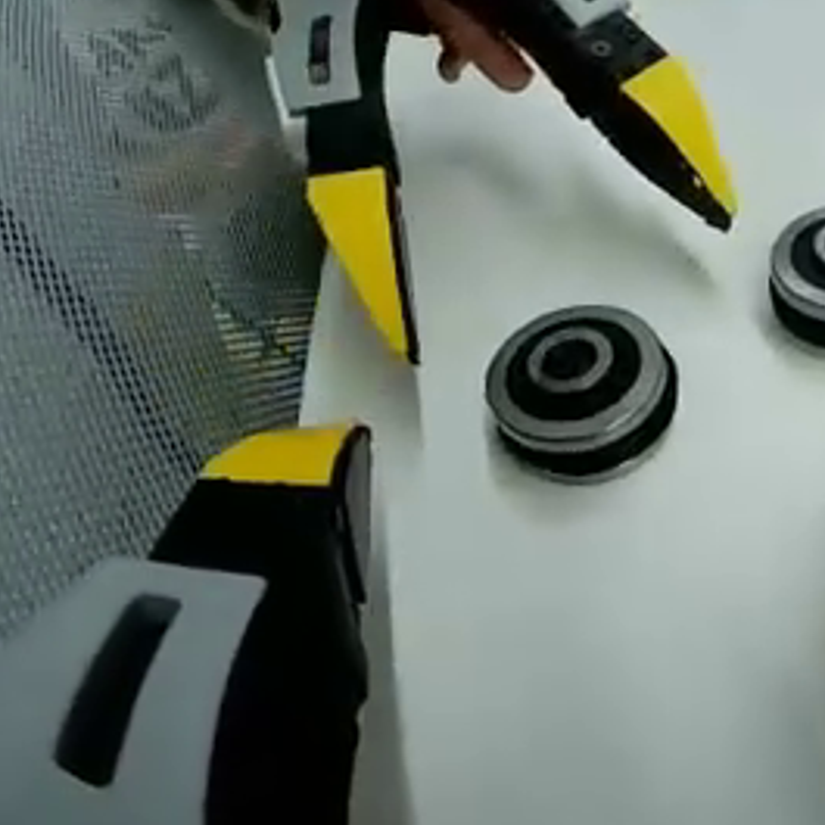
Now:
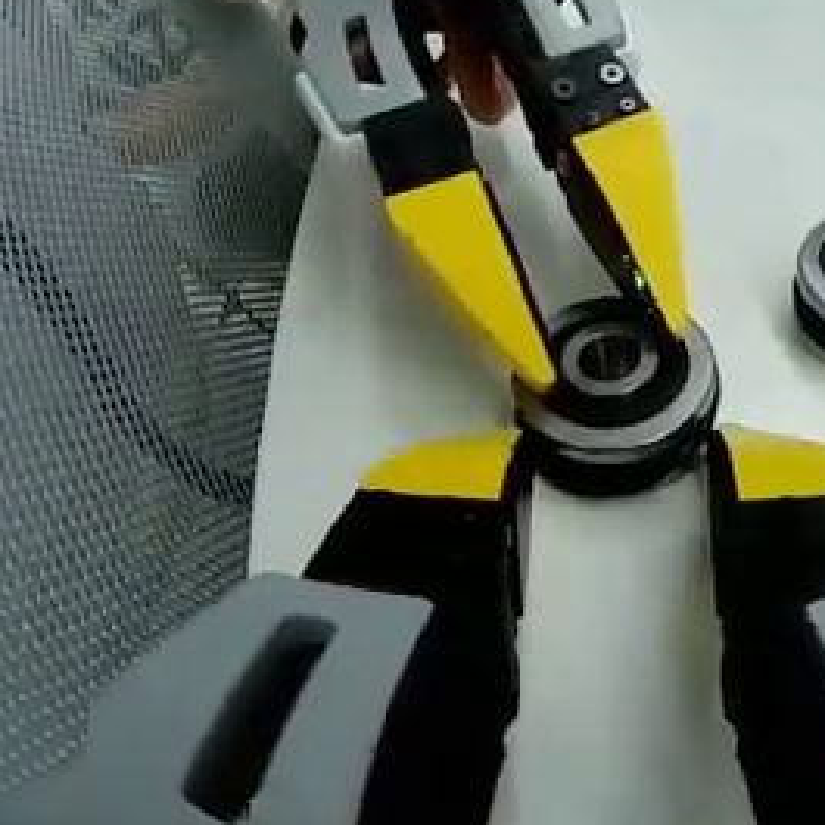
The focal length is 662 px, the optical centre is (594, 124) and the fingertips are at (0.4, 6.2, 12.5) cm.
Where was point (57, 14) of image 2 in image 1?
[84, 69]
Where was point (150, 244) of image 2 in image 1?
[186, 286]
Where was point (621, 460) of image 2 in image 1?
[581, 449]
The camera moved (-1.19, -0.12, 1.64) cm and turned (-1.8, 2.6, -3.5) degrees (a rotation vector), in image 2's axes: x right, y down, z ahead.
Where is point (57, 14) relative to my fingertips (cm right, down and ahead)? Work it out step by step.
In image 1: (84, 69)
Lens distortion: too large to triangulate
Estimated depth ≈ 16.7 cm
Right of the camera ≈ -18.2 cm
Down from the camera ≈ -3.7 cm
Offset = (right, down, depth) - fingertips = (-18.2, -3.7, 16.7) - (0.4, 6.2, 12.5) = (-18.6, -9.9, 4.2) cm
Is that point where the fingertips would close? no
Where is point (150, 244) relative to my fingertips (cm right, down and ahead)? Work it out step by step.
In image 1: (186, 286)
Lens distortion: too large to triangulate
Estimated depth ≈ 17.0 cm
Right of the camera ≈ -13.8 cm
Down from the camera ≈ 3.7 cm
Offset = (right, down, depth) - fingertips = (-13.8, 3.7, 17.0) - (0.4, 6.2, 12.5) = (-14.2, -2.5, 4.5) cm
Is that point where the fingertips would close? no
